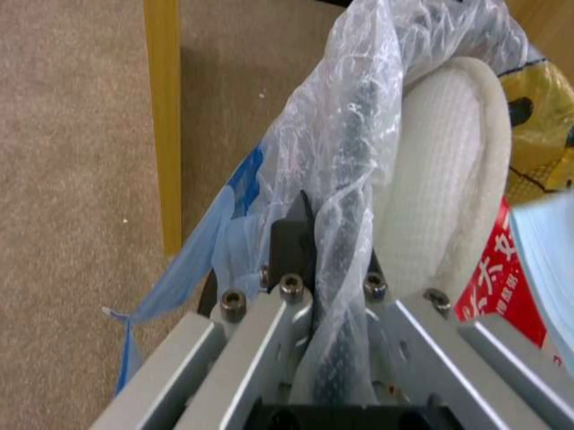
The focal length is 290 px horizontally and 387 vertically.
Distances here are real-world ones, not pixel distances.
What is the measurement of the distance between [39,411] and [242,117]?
1.545 ft

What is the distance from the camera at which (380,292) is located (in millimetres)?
101

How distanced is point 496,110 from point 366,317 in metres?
0.101

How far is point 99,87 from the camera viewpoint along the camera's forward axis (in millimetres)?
578

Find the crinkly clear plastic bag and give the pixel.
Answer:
[341, 137]

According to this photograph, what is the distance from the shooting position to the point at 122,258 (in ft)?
1.458

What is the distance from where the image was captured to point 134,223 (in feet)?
1.551

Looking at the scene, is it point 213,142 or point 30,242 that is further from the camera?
point 213,142

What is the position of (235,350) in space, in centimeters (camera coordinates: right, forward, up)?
(-1.3, 7.6, -2.6)

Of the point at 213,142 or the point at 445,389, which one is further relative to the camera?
the point at 213,142

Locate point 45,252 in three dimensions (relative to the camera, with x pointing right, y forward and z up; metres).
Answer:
(-0.355, 0.426, -0.040)

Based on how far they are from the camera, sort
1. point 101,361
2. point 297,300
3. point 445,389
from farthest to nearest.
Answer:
point 101,361, point 297,300, point 445,389

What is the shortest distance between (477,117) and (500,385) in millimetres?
105

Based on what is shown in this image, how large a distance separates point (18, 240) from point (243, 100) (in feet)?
1.396

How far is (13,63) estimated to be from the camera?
1.812 feet

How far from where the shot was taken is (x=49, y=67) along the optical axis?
0.567m

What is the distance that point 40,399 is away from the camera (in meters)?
0.352

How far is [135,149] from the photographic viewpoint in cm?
53.8
